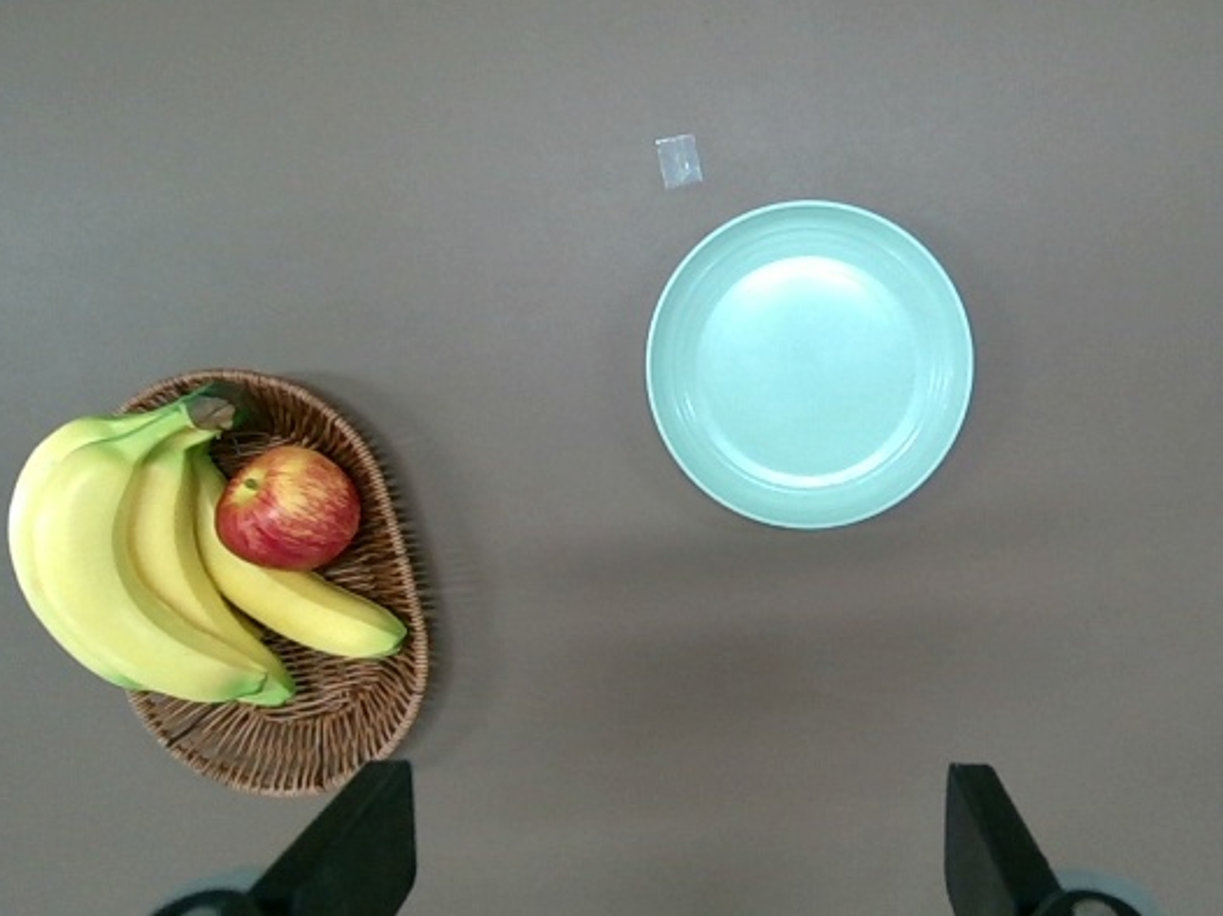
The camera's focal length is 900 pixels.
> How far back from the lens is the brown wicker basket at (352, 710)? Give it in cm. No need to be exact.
Approximately 60 cm
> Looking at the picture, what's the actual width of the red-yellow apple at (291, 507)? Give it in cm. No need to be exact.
Approximately 7 cm
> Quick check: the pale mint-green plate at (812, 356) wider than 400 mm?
No
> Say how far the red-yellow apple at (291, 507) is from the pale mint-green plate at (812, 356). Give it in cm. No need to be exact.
Approximately 32 cm
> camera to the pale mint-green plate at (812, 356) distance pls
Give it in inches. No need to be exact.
Approximately 22 in
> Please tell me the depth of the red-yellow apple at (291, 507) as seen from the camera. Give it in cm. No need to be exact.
Approximately 53 cm
